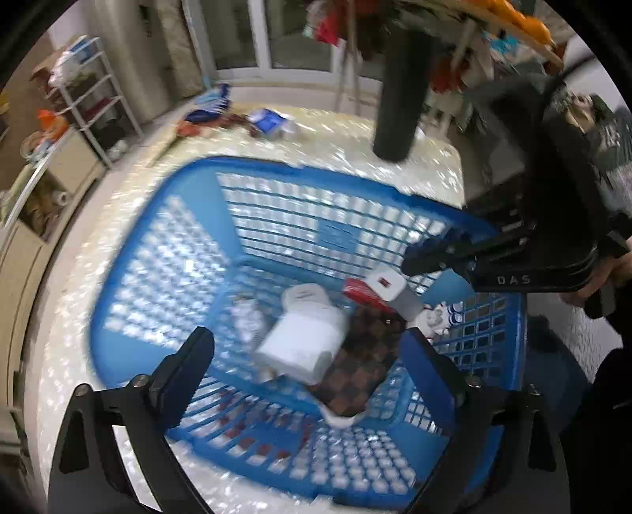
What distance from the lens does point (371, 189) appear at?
0.142 meters

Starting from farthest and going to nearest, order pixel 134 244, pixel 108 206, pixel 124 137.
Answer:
pixel 124 137
pixel 108 206
pixel 134 244

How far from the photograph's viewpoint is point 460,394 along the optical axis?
60 mm

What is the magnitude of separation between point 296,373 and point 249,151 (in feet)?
1.098

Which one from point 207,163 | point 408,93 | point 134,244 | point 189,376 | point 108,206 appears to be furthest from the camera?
point 108,206

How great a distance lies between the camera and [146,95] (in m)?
1.036

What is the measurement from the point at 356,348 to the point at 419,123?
29.1 cm

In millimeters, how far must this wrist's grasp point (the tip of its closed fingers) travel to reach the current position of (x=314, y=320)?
43

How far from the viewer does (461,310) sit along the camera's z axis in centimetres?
17.1

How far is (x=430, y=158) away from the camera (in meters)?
0.341

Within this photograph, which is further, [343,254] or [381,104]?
[381,104]

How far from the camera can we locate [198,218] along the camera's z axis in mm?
192

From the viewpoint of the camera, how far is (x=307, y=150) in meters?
0.347

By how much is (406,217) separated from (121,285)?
0.200 metres

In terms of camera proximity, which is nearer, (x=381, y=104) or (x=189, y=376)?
(x=189, y=376)

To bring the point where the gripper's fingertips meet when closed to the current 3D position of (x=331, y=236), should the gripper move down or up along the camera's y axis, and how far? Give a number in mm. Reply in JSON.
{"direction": "up", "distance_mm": 56}

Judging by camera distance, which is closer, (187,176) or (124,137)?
(187,176)

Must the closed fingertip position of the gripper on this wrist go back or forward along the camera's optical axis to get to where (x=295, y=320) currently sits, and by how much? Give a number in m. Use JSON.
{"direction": "forward", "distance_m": 0.044}

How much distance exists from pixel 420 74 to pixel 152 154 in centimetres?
47.6

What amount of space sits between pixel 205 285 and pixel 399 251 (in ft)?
0.607

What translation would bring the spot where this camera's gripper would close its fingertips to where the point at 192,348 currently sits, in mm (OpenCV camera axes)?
(-48, 0, -45)

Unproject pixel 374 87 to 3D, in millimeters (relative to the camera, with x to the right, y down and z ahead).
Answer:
(373, -1046, 1133)

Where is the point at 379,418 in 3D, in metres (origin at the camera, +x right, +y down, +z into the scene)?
(0.066, 0.150, 0.194)

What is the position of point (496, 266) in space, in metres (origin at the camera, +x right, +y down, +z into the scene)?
(0.103, 0.002, 0.107)

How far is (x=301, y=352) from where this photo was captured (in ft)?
0.513

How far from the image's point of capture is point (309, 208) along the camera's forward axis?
0.175 metres

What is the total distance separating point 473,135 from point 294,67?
47.56 inches
